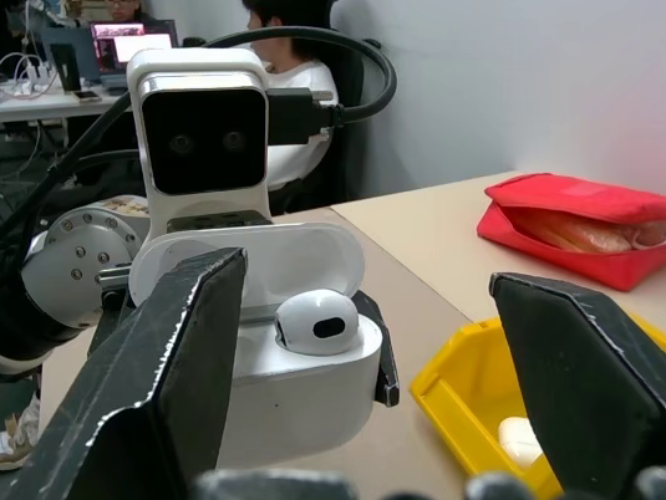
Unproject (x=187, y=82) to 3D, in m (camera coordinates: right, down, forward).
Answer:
(-0.045, -0.052, 0.154)

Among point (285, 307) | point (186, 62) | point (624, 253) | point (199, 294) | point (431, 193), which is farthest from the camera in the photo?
point (431, 193)

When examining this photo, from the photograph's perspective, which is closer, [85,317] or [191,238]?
[191,238]

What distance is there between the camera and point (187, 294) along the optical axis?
0.072 meters

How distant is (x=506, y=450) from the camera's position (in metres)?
0.331

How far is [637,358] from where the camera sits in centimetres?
6.3

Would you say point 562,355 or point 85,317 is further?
point 85,317

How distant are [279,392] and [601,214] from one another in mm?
591

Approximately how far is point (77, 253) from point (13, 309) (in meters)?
0.048

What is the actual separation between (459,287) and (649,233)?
0.252m

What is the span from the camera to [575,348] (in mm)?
72

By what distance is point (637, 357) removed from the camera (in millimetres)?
63

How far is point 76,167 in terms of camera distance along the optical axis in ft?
0.755

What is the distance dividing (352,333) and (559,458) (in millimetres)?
56

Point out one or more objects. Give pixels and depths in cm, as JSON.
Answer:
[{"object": "case", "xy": [270, 363], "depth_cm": 11.6}]

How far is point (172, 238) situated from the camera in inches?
5.44

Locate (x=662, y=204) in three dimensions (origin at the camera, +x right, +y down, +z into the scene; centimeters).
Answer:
(39.9, -5.5, 59.5)

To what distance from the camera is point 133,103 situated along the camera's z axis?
0.154m
